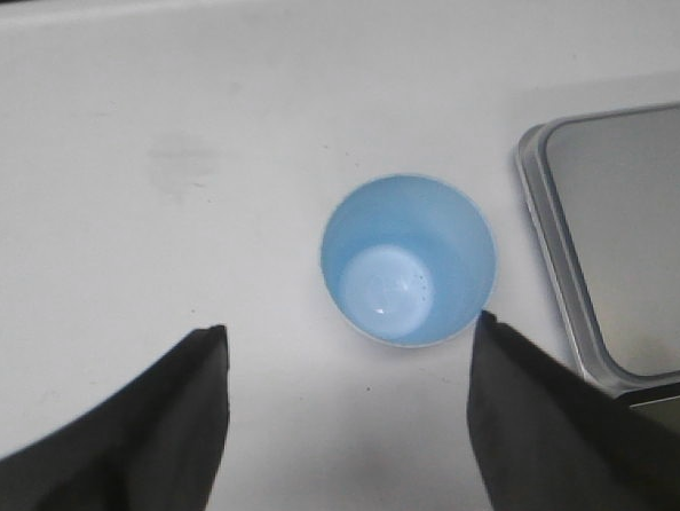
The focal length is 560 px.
Say whether the spot at pixel x=170, y=495 sits closer to the lens than the spot at pixel x=377, y=340 does.
yes
Which is at less depth: the spot at pixel x=552, y=371 or the spot at pixel x=679, y=305?
the spot at pixel x=552, y=371
At what distance from the camera does the spot at pixel x=324, y=80 appear? Round it. Don't use digits.
fourteen inches
